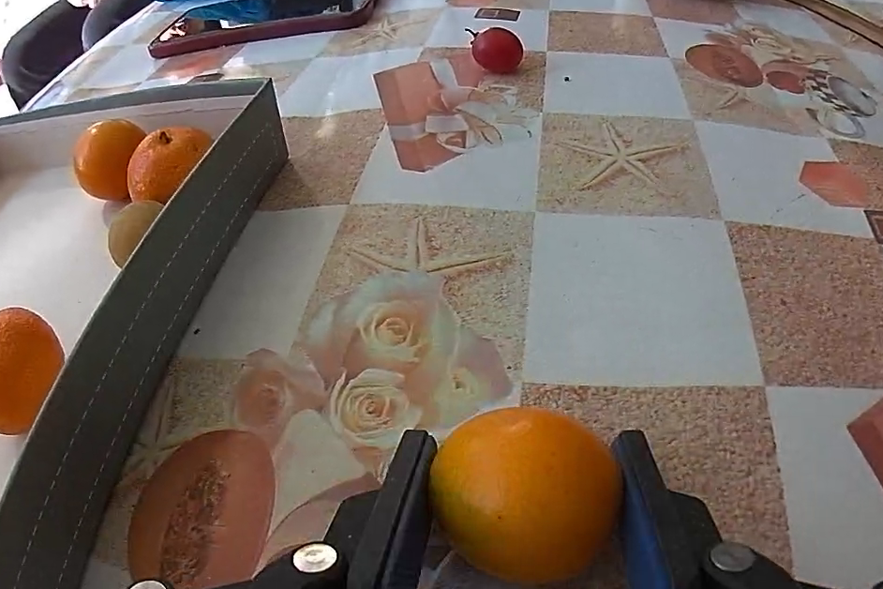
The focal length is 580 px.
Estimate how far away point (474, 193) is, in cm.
19.1
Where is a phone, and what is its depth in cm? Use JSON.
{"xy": [339, 6], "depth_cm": 31.5}
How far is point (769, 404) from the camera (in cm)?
13.6
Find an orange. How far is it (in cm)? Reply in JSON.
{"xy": [527, 492], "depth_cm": 9.1}
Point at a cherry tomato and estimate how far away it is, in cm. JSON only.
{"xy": [496, 48], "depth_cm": 24.1}
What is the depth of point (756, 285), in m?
0.163
